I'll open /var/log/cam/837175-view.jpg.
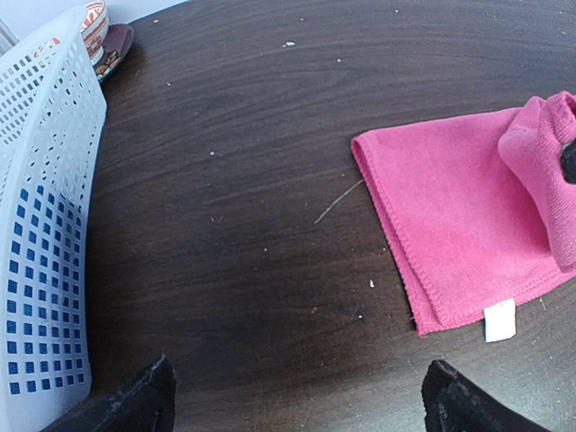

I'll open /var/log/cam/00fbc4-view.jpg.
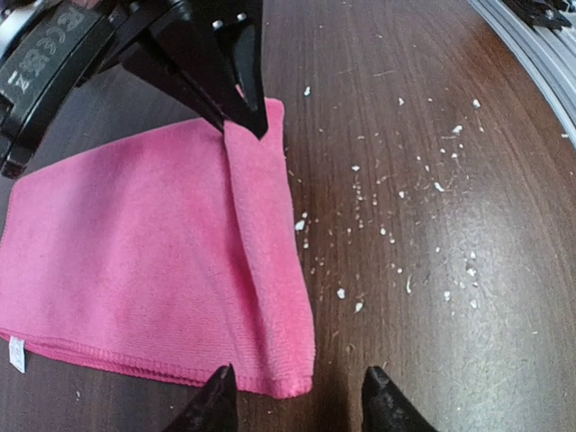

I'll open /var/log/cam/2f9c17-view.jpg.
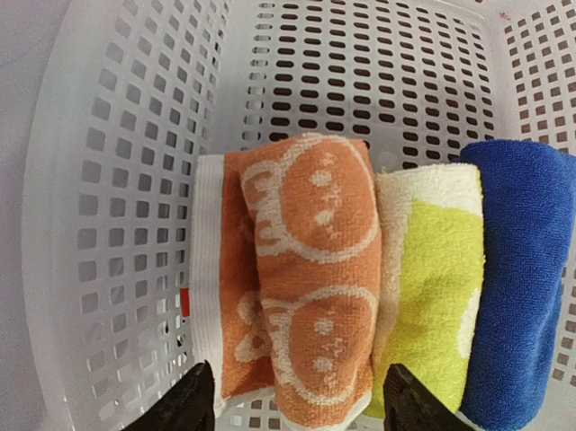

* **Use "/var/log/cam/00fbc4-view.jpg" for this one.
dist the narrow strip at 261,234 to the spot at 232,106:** 6.1 cm
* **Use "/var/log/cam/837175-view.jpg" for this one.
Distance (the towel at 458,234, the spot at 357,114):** 11.9 cm
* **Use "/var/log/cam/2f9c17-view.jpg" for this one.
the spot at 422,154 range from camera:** 17.7 cm
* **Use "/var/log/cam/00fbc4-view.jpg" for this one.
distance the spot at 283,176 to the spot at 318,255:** 4.4 cm
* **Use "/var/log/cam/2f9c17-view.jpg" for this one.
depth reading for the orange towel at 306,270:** 10.9 cm
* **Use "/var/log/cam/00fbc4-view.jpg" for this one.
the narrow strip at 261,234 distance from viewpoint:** 11.8 cm
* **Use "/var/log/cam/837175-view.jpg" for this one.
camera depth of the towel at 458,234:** 18.1 cm
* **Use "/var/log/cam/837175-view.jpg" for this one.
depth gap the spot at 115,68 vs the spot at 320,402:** 12.8 cm
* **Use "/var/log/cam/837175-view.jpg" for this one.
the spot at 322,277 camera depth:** 18.7 cm
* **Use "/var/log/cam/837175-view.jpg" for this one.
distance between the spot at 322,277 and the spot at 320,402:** 7.8 cm
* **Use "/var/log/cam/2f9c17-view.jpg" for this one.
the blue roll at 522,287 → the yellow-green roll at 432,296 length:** 4.3 cm
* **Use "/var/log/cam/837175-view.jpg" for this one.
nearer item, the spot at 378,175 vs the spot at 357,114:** The spot at 378,175
